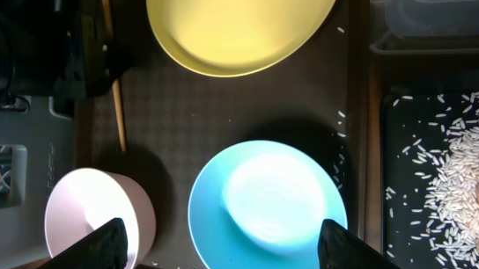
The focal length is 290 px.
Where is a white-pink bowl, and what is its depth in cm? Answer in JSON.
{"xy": [97, 196], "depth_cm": 31.2}
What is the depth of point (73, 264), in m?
0.064
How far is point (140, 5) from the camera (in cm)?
31.1
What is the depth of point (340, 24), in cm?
23.6
